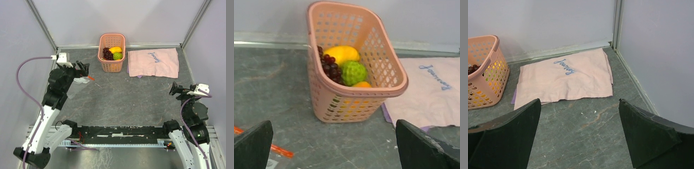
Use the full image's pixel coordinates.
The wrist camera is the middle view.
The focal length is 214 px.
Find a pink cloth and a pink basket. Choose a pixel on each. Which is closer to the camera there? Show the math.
Pink cloth: pixel (436, 97), depth ≈ 67.2 cm
Pink basket: pixel (349, 104), depth ≈ 44.9 cm
Compare the depths: 44.9 < 67.2
Closer to the camera: pink basket
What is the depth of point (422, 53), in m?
0.830
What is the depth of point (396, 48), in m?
0.799
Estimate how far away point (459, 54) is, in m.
0.915
